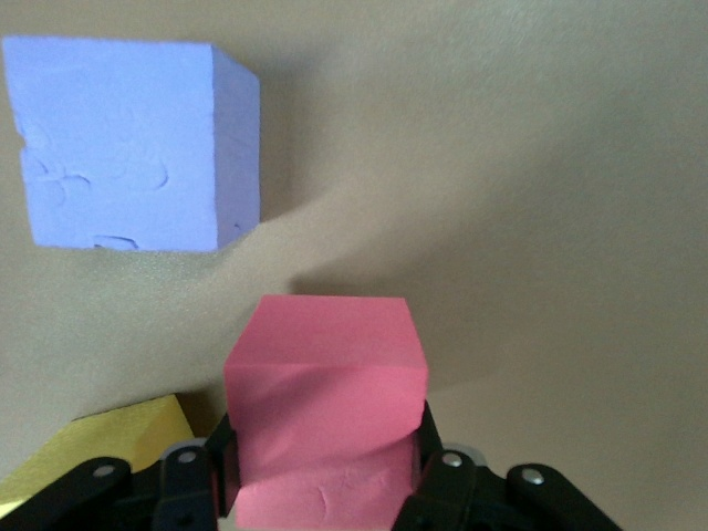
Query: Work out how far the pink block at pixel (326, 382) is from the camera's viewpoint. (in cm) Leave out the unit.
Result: 12.5
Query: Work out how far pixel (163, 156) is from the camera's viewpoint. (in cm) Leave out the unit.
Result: 12.6
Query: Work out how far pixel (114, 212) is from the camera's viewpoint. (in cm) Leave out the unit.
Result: 13.0
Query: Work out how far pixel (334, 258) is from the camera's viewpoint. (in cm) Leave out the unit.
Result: 19.3
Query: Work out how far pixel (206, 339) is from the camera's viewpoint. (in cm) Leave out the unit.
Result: 20.4
